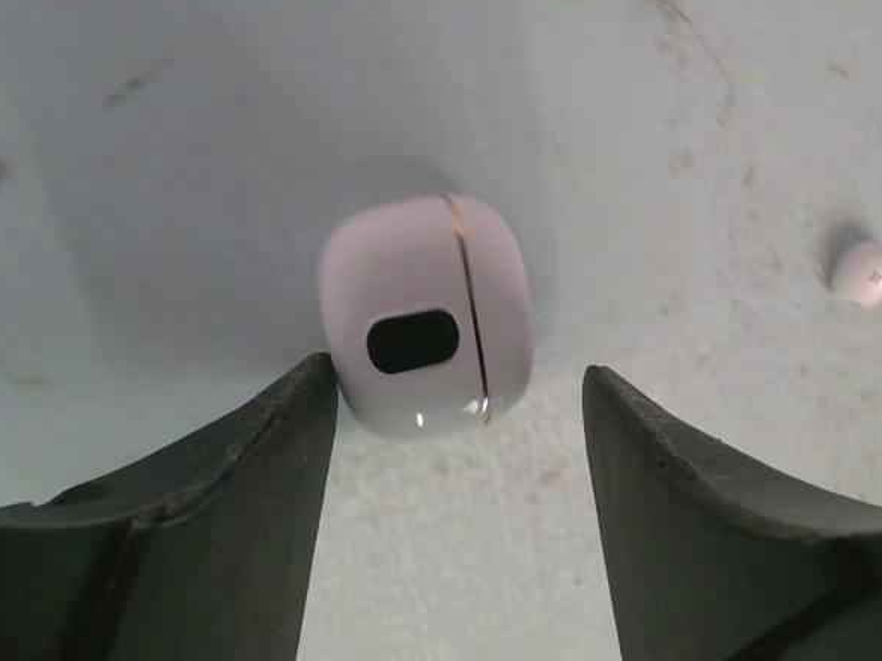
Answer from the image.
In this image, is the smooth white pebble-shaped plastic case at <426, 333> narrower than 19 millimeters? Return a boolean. false
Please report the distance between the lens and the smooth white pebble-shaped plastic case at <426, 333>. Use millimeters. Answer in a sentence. In camera coordinates, the smooth white pebble-shaped plastic case at <426, 333> has a depth of 132 millimeters.
